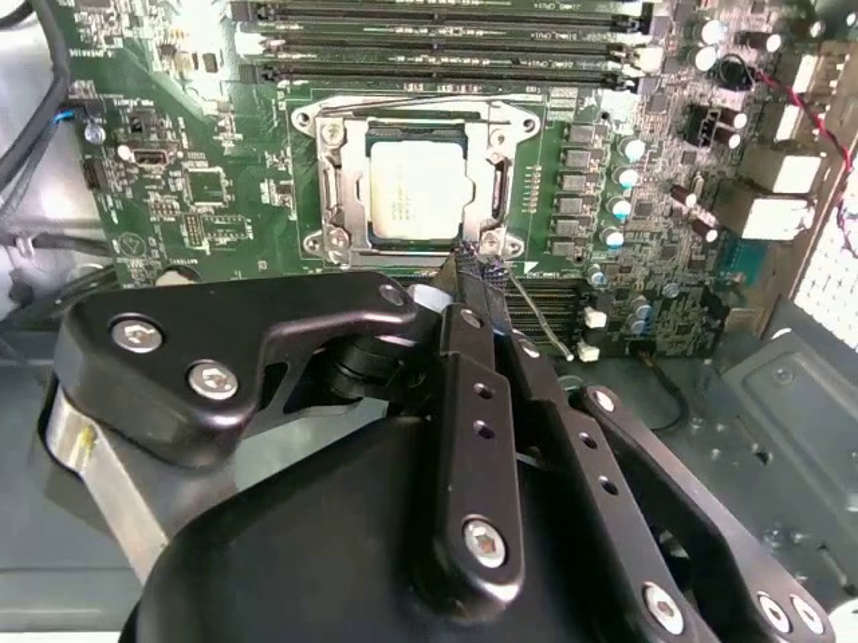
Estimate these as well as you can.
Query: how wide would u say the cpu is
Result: about 4.4 centimeters
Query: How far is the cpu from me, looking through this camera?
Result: about 22.6 centimeters
